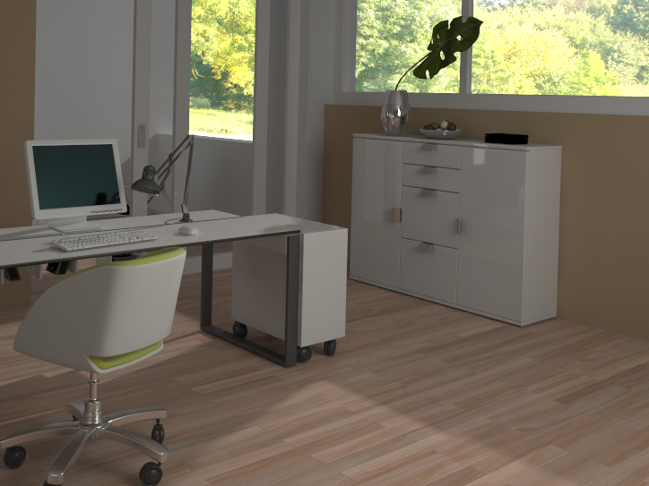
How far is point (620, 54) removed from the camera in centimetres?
469

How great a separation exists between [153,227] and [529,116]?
2576 millimetres

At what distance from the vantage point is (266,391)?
12.5 ft

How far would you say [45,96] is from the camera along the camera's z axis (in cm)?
787

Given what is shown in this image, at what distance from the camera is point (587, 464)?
317cm

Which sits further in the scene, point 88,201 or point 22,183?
point 22,183

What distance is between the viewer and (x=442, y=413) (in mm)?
3608

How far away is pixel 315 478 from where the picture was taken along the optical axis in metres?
3.00

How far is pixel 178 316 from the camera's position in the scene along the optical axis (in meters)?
4.96

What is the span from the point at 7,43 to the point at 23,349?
2630 millimetres

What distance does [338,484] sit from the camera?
117 inches

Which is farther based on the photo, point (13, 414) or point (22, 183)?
point (22, 183)

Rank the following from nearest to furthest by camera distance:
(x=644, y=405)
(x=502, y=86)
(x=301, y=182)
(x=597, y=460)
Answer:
(x=597, y=460)
(x=644, y=405)
(x=502, y=86)
(x=301, y=182)

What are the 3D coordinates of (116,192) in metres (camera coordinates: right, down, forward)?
(-1.04, -0.25, 3.95)

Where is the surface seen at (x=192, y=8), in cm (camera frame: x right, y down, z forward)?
(-99, -174, 571)

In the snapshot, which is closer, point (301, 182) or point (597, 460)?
point (597, 460)

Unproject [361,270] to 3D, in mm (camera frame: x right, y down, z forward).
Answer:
(273, 197, 5920)

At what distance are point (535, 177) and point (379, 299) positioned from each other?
1374mm

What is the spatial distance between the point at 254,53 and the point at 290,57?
0.40m

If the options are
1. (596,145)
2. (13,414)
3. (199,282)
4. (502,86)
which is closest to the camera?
(13,414)

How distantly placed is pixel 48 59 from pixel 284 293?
495 cm

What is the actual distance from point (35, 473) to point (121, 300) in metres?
0.78

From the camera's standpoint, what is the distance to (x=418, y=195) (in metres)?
5.42
